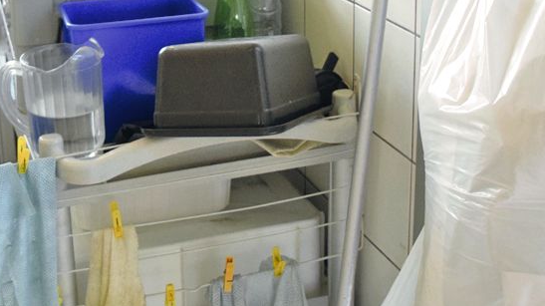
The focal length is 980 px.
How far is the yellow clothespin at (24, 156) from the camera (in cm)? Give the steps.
Opposite edges: (23, 135), (23, 173)
True span: about 5.4 cm
Span in the image = 173 - 135 = 38 px
Distance from the camera = focal length * true span / span in the image = 980 * 5.4 / 38 = 139.3 cm
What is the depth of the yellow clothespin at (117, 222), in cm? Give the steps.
Opposite edges: (115, 202), (118, 238)
True span: about 5.2 cm
Span in the image = sqrt((118 - 115)^2 + (238 - 202)^2) = 36 px
Distance from the camera = focal length * true span / span in the image = 980 * 5.2 / 36 = 141.6 cm
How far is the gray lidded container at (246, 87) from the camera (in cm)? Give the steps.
Opposite edges: (155, 93), (316, 79)
True span: about 22.6 cm
Span in the image = sqrt((316 - 155)^2 + (93 - 79)^2) = 162 px
Distance from the camera = focal length * true span / span in the image = 980 * 22.6 / 162 = 136.7 cm
